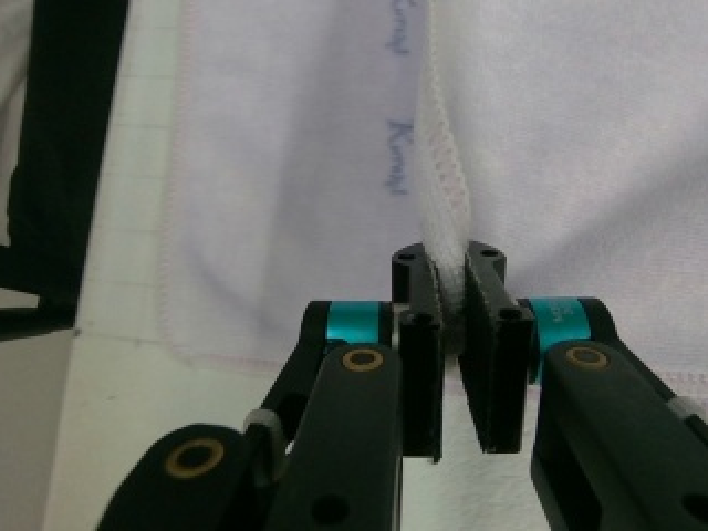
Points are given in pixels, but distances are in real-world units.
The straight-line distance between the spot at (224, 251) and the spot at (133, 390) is 6 centimeters.
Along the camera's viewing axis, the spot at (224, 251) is 17 centimeters out.
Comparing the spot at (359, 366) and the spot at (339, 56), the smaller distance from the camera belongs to the spot at (359, 366).
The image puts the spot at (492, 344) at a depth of 8 centimeters.
